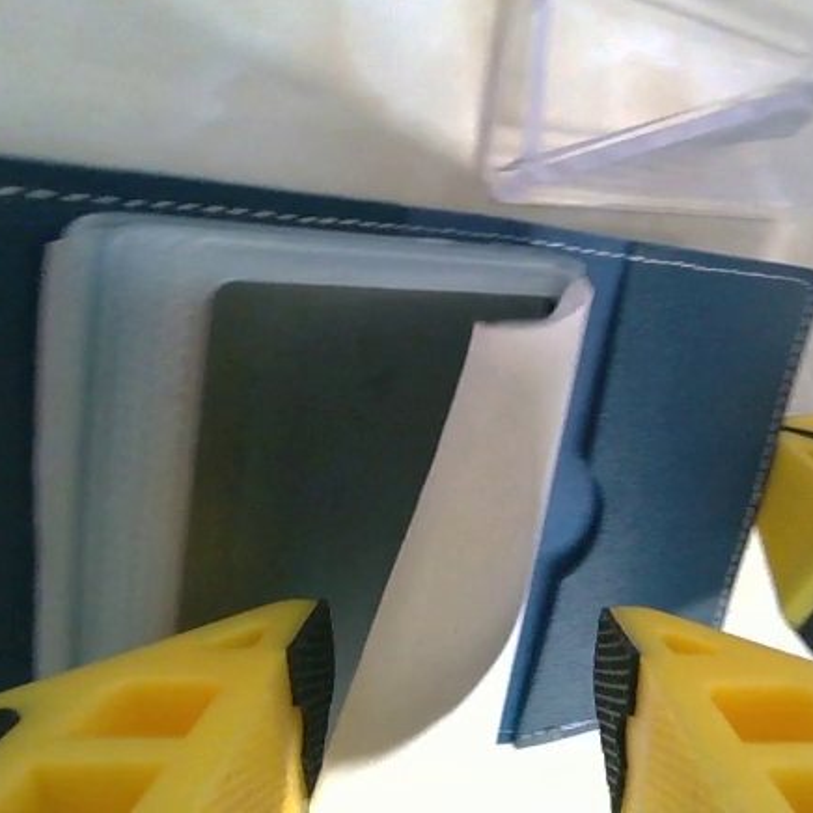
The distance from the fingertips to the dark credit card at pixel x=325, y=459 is 29 mm.
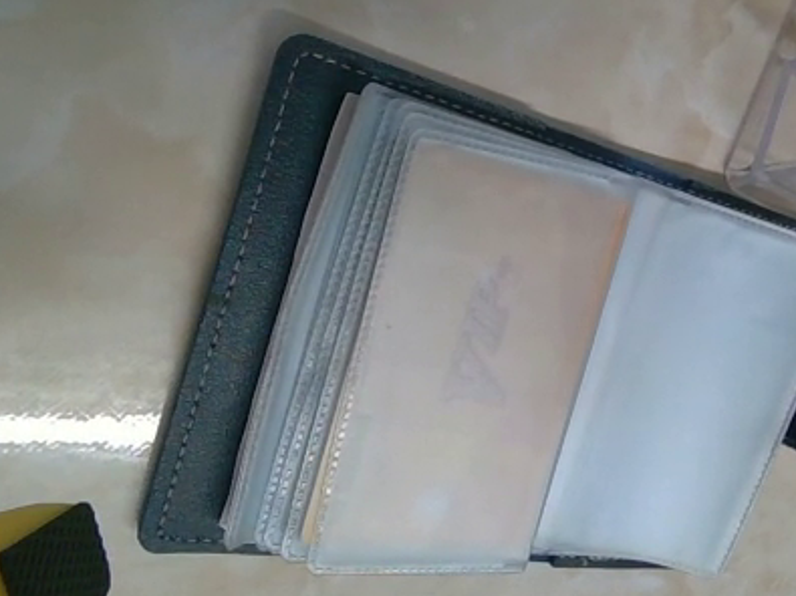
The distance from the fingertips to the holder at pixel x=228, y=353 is 79 mm.
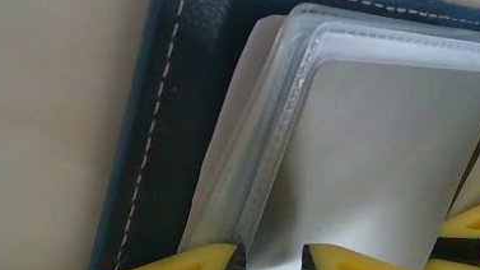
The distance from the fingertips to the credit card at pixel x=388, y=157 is 32 mm.
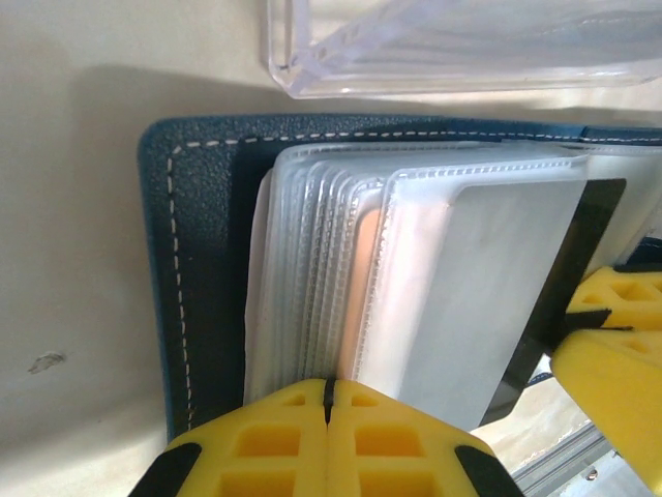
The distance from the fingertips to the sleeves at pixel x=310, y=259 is 40 mm.
